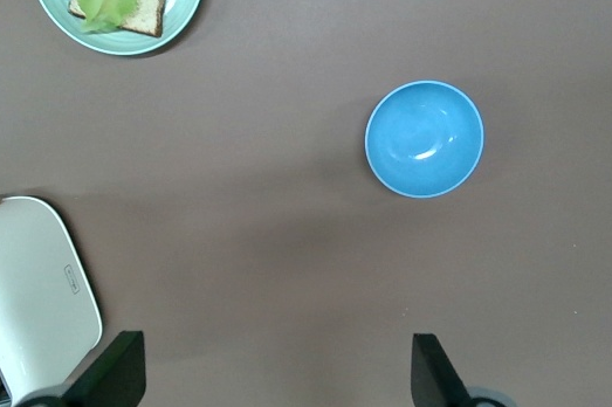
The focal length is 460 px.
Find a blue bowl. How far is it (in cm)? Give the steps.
Position in the image: (424, 132)
Edge pixels: (381, 181), (466, 97)
Size in the image = sqrt((466 - 381)^2 + (181 - 97)^2) = 120 px
True size: about 13.5 cm
Depth = focal length * true size / size in the image = 460 * 13.5 / 120 = 51.8 cm
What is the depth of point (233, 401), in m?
0.659
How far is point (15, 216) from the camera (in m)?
0.528
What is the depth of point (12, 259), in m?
0.478
